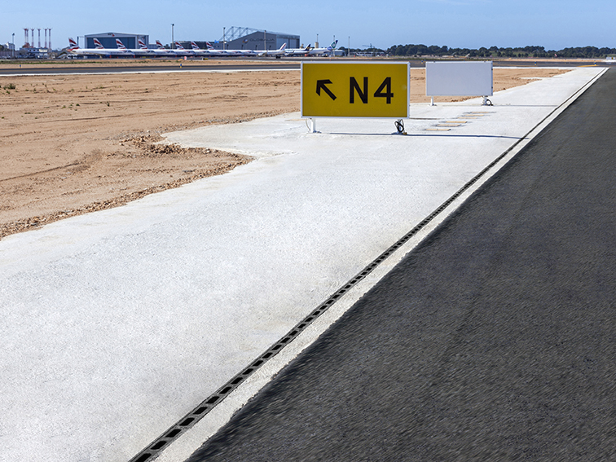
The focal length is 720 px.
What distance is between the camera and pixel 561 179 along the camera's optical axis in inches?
401

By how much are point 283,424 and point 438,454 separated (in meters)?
0.79

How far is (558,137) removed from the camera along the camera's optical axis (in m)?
15.4

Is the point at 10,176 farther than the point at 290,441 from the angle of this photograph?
Yes

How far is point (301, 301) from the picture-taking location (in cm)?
551

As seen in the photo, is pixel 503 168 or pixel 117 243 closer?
pixel 117 243

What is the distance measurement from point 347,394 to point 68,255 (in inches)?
148

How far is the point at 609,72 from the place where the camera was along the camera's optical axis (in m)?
64.5

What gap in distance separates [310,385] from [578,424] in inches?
55.3

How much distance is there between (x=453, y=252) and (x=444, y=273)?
27.0 inches

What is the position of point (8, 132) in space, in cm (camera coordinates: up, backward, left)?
(271, -1978, 823)

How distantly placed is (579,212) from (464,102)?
20605mm

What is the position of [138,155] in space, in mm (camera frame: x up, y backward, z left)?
(1566, -14883, 3494)

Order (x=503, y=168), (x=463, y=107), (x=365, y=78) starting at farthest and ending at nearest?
(x=463, y=107), (x=365, y=78), (x=503, y=168)

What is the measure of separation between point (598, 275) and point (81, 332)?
404cm

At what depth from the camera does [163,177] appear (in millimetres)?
12133

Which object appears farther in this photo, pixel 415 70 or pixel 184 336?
pixel 415 70

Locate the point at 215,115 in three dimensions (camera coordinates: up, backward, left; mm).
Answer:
(3871, -24094, 3094)

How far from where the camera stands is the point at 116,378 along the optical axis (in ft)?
13.7

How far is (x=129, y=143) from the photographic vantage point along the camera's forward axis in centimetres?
1706

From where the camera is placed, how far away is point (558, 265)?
6.16 metres

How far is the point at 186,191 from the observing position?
9.91 m

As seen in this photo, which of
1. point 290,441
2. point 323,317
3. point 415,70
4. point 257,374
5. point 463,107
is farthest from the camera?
point 415,70
